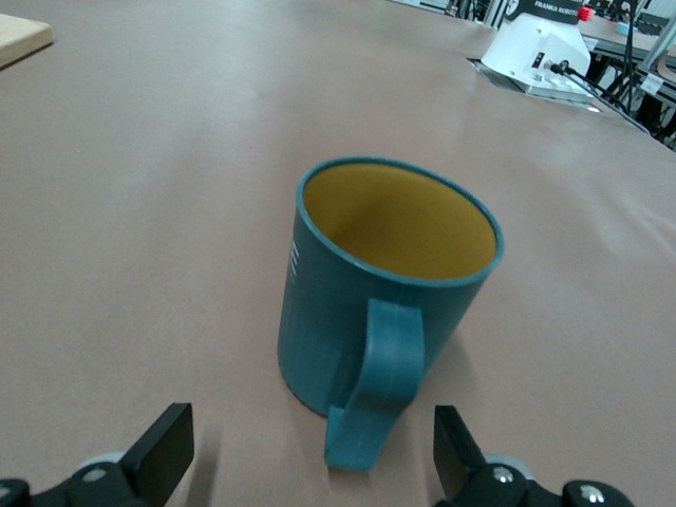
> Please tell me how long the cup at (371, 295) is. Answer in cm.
11.8 cm
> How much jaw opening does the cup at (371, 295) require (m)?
0.068 m
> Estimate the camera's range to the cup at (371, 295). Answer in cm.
12.9 cm
